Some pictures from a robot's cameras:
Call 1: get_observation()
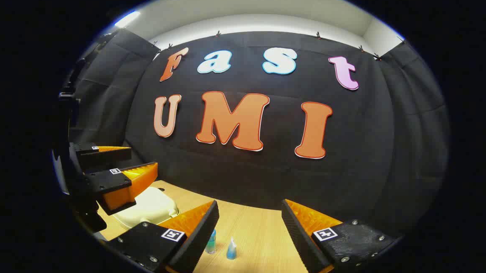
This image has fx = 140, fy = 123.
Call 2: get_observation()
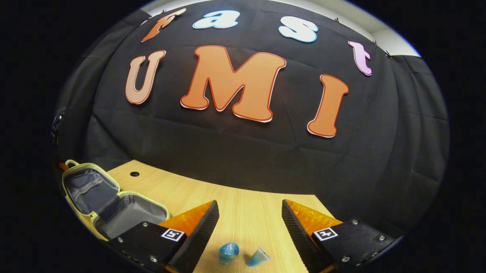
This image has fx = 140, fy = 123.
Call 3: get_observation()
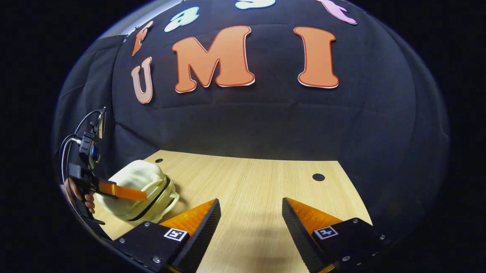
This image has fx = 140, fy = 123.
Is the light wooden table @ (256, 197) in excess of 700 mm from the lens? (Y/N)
N.

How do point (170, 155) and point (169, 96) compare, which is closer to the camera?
Point (169, 96).

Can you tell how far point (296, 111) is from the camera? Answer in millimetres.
471 mm.

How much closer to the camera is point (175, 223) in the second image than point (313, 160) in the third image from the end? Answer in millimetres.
466 mm.

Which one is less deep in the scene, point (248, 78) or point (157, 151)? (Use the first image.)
Point (248, 78).

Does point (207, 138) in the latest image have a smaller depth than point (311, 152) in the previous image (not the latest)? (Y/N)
N.

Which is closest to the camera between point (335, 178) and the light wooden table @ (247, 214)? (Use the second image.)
The light wooden table @ (247, 214).

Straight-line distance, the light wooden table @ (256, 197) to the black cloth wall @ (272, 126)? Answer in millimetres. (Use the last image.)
301 mm.

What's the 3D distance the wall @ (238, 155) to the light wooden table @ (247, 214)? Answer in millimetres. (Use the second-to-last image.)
258 mm.

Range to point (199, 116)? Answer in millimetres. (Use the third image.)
578 mm.

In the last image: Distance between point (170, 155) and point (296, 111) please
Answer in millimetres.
719 mm.

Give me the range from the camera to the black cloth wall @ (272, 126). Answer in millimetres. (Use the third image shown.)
523 mm.

